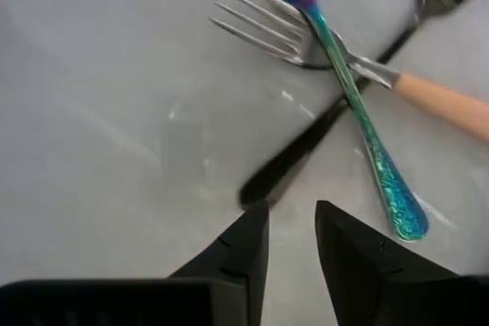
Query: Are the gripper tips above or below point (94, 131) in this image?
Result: below
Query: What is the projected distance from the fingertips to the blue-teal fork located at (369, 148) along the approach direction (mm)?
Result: around 64 millimeters
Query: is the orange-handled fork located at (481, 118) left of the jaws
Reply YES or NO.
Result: NO
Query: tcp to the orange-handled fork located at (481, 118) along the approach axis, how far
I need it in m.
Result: around 0.066 meters
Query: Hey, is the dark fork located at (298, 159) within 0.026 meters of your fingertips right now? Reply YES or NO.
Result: NO
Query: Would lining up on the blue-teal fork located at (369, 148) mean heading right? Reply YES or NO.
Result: YES
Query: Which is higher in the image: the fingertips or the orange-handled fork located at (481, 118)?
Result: the orange-handled fork located at (481, 118)
